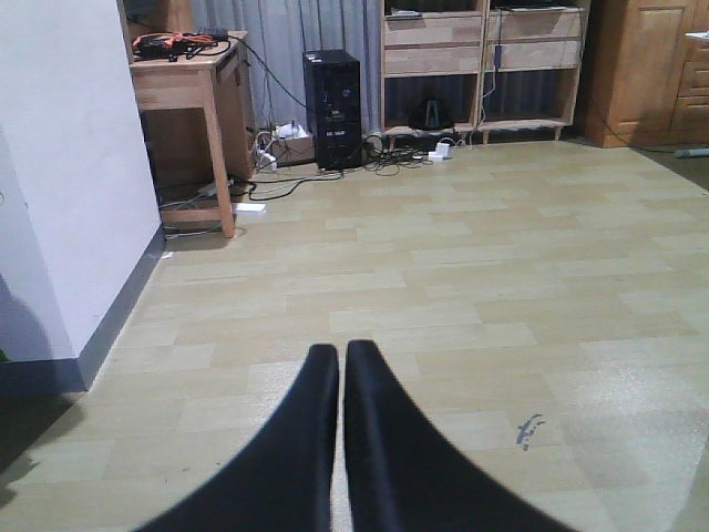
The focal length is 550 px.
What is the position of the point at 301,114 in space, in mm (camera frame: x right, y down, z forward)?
(-248, -771, 3279)

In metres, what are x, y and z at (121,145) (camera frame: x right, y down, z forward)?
(-0.744, -0.327, 1.839)

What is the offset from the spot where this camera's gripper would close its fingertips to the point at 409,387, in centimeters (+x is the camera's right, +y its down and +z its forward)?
(17.4, 35.1, 132.5)

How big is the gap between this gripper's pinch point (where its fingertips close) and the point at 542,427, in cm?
134.3

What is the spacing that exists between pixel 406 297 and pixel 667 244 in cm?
108.4

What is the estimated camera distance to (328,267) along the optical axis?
205.3 cm

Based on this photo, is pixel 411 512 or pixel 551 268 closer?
pixel 411 512

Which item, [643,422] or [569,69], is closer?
[643,422]

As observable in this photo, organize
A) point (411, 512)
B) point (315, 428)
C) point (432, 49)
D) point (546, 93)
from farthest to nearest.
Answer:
1. point (546, 93)
2. point (432, 49)
3. point (315, 428)
4. point (411, 512)

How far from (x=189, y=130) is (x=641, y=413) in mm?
2412

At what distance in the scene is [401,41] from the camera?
3036mm

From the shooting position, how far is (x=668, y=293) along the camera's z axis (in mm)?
1804

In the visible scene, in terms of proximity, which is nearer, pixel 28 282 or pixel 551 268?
pixel 28 282

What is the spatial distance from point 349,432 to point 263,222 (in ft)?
7.888

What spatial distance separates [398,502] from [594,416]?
145.7 centimetres

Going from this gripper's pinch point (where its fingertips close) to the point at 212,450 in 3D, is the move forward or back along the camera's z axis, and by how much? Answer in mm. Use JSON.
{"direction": "forward", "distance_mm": 1158}

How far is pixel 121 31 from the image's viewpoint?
1898 mm

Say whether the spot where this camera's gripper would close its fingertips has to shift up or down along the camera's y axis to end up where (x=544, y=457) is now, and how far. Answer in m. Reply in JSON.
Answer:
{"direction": "down", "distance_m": 0.448}

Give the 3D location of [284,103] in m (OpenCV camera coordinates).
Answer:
(-0.351, -0.828, 3.242)

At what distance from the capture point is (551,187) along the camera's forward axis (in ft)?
8.844

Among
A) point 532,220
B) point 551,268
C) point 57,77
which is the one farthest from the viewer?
point 532,220

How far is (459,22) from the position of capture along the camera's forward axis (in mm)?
3014

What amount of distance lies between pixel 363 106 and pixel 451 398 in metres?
2.264

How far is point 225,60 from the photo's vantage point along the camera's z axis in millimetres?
2315

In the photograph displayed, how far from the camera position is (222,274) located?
2.042 metres

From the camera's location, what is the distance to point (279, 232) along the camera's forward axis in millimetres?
2366

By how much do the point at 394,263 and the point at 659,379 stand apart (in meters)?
0.933
